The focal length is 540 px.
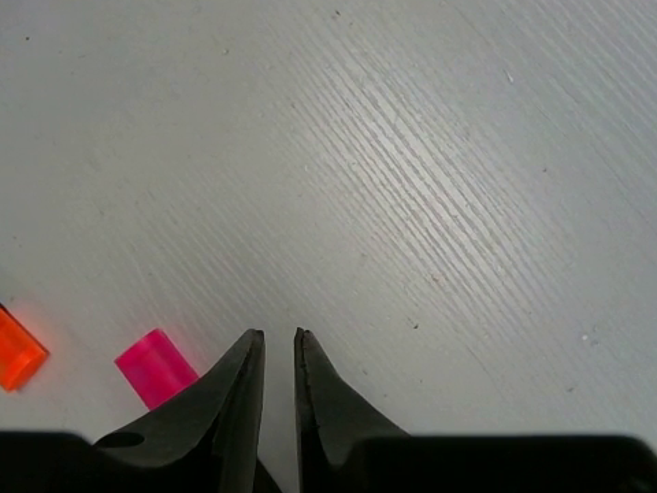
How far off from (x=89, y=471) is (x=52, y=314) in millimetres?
247

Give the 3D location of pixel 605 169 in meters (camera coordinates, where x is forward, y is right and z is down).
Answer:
(0.244, 0.122, -0.034)

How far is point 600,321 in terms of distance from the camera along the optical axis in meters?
0.240

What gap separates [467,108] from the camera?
0.248 metres

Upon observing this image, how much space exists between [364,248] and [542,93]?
0.343 ft

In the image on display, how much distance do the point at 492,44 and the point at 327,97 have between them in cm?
7.7

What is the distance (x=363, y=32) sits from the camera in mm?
253

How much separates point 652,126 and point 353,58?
0.135 metres

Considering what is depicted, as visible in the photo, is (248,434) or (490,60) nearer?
(248,434)

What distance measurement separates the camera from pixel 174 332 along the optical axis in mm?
249

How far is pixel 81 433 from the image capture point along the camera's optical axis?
24.8cm

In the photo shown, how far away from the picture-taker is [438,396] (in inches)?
9.50

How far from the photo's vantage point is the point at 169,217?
0.828ft

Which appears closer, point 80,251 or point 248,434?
point 248,434

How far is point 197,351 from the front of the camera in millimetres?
248

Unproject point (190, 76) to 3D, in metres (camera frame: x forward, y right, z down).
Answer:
(0.256, -0.065, -0.080)

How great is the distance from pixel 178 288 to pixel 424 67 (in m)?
0.152

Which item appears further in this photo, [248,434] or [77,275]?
[77,275]

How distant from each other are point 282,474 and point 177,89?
0.617ft

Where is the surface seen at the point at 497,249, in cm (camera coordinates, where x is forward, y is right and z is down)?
(24.4, 7.5, 0.2)

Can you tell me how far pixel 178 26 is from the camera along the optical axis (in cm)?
25.8
